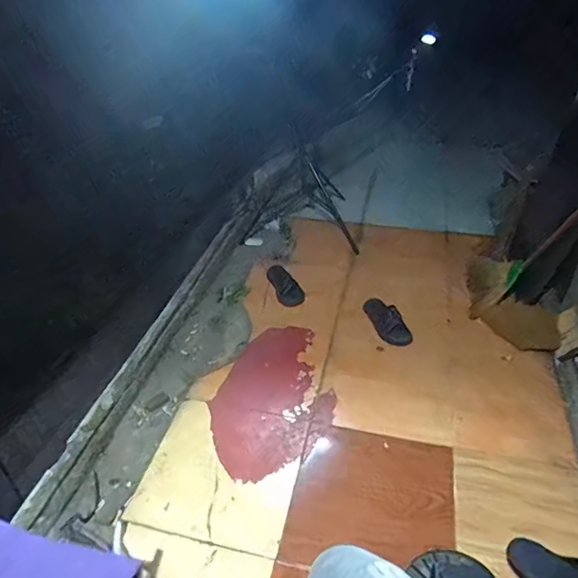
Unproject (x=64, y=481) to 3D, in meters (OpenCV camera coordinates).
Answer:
(-0.570, 0.489, 1.223)

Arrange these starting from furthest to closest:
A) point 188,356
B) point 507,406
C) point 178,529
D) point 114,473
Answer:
point 188,356 > point 507,406 > point 114,473 > point 178,529

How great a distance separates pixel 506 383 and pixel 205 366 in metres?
0.959

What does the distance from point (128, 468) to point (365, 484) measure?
0.653 m

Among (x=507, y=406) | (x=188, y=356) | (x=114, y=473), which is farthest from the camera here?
(x=188, y=356)

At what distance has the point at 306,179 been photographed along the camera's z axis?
230.4 centimetres

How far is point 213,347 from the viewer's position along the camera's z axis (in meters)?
1.728

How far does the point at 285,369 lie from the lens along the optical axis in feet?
5.191

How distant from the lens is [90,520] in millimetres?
1193

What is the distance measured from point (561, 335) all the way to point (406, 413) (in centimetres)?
61.3

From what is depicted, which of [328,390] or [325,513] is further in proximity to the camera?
[328,390]

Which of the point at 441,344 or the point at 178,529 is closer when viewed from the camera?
the point at 178,529

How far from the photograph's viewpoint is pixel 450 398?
1479mm

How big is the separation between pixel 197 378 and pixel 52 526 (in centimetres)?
55.8

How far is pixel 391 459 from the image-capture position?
4.224 feet

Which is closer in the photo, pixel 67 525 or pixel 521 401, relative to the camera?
pixel 67 525

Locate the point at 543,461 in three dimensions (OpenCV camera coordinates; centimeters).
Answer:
(68.9, 46.8, 131.2)

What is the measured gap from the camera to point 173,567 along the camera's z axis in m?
1.098

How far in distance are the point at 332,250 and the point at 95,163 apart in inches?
37.47

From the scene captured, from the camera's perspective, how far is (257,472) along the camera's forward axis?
1282 mm

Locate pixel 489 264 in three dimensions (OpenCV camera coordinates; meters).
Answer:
(0.786, -0.095, 1.891)

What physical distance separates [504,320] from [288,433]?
34.53 inches

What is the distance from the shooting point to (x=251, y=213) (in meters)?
2.206
